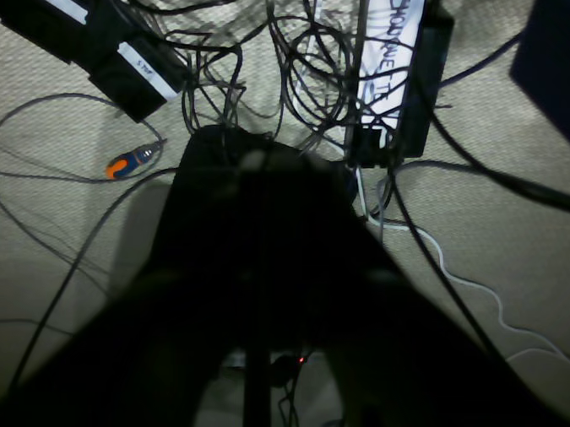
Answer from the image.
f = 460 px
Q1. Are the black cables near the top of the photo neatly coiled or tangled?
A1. Tangled.

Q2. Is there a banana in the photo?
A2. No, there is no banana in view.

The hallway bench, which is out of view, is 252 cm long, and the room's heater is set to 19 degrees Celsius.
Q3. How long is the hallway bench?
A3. 252 cm

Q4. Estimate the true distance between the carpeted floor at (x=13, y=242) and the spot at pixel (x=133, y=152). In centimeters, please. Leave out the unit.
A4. 34.4

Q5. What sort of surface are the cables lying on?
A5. They are lying on a pale, woven-looking surface like carpet.

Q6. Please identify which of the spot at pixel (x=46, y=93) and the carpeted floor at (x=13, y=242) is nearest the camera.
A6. spot at pixel (x=46, y=93)

